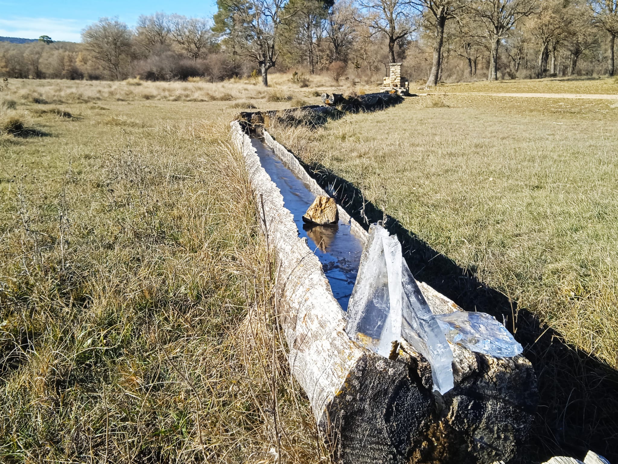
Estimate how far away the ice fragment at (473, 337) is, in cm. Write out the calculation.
Endpoints: (438, 323), (520, 343)
True size ~ 35.5 cm
Size in the image = sqrt((520 - 438)**2 + (343 - 323)**2) = 84 px
Focal length ~ 400 px
Depth = focal length * true size / size in the image = 400 * 35.5 / 84 = 169.0 cm
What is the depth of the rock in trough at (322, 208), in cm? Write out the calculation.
Endpoints: (302, 216), (338, 216)
True size ~ 33.8 cm
Size in the image = 338 - 302 = 36 px
Depth = focal length * true size / size in the image = 400 * 33.8 / 36 = 375.6 cm
